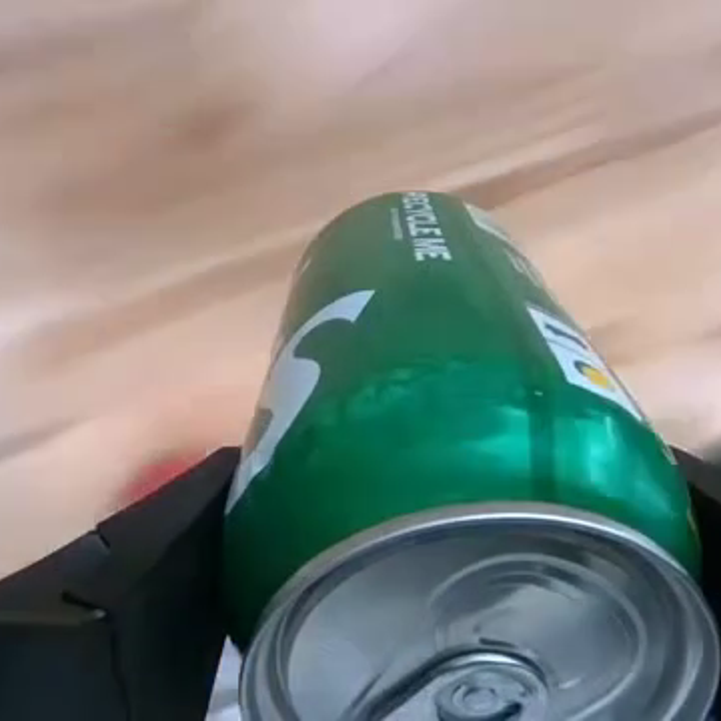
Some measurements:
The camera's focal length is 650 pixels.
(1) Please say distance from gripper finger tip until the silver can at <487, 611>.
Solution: Approximately 3.6 centimeters
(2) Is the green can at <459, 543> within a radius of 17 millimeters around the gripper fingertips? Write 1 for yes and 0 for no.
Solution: 0
